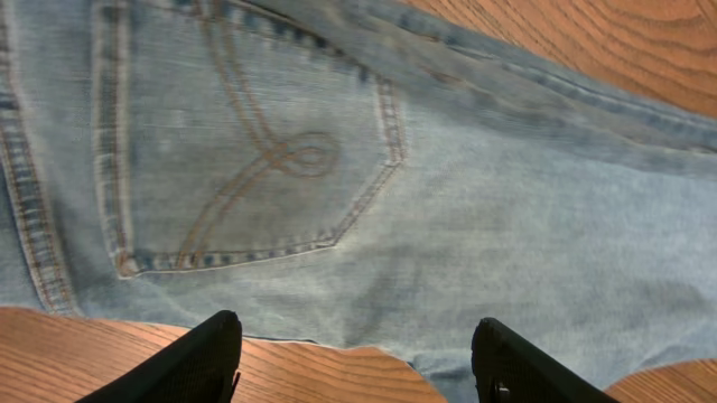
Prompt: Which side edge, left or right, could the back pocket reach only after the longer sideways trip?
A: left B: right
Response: B

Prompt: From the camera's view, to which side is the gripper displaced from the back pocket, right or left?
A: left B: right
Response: B

